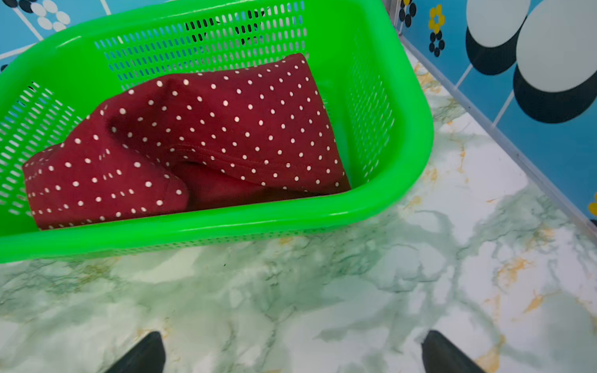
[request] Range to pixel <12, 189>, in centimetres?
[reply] ~22.3cm
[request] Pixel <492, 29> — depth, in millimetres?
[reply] ~314mm
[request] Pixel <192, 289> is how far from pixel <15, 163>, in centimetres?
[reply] ~20.0cm
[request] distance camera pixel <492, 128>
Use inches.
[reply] ~13.6in
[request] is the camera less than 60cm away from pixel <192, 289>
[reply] yes
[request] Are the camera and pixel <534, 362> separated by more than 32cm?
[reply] no
